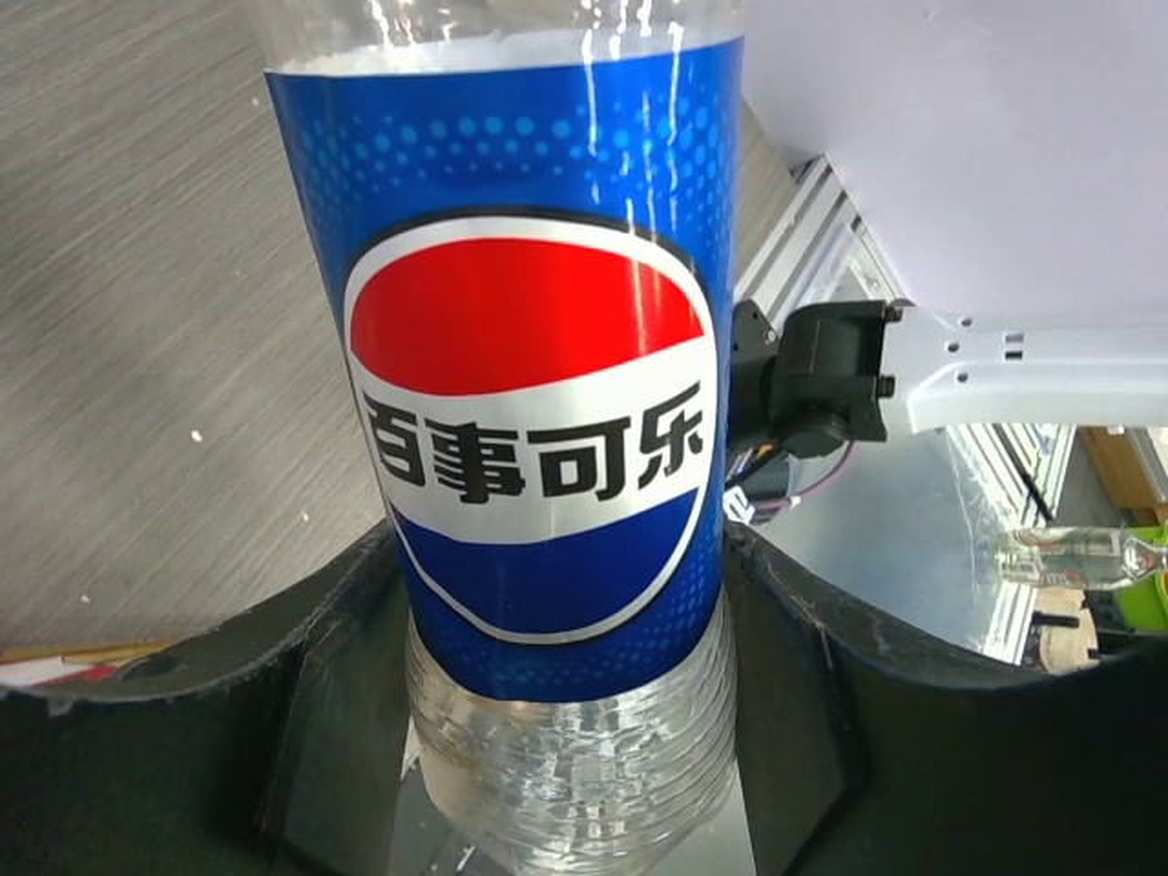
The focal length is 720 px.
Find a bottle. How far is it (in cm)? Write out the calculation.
Location: (1084, 557)
Endpoints: (1083, 528), (1083, 590)
Size in pixels = 590 - 528 = 62 px
True size ~ 6.5 cm
Distance from the camera = focal length * true size / size in pixels = 720 * 6.5 / 62 = 75.5 cm
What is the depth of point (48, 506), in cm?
28.9
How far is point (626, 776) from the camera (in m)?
0.102
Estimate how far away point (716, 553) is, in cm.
10.1
